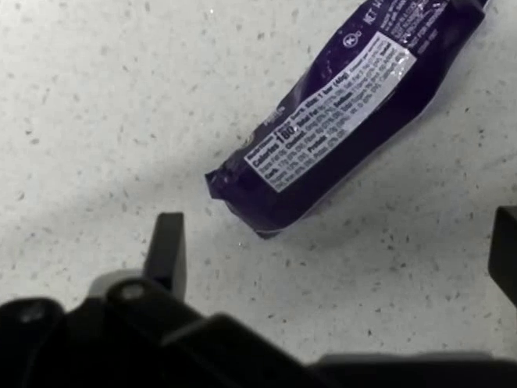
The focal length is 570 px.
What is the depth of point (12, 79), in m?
0.23
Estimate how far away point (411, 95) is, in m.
0.21
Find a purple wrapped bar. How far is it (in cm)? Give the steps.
Position in the image: (354, 84)
Edge pixels: (330, 39), (416, 116)
Apparent span = √((416 - 330)² + (116 - 39)²) = 115 px
Real span ≈ 4.5 cm
Distance from the camera = focal length · real span / apparent span = 570 · 4.5 / 115 = 22.3 cm
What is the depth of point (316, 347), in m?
0.26
